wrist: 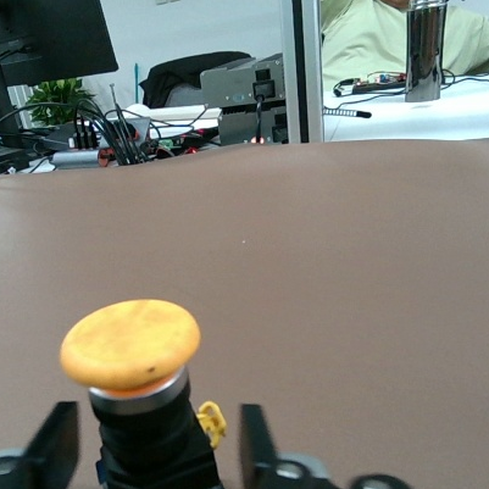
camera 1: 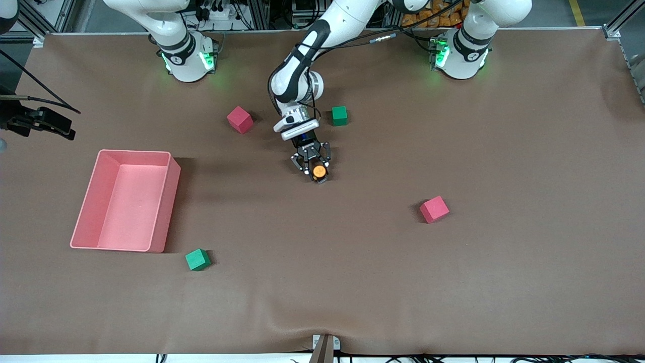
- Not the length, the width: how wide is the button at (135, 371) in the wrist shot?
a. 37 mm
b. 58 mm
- a. 37 mm
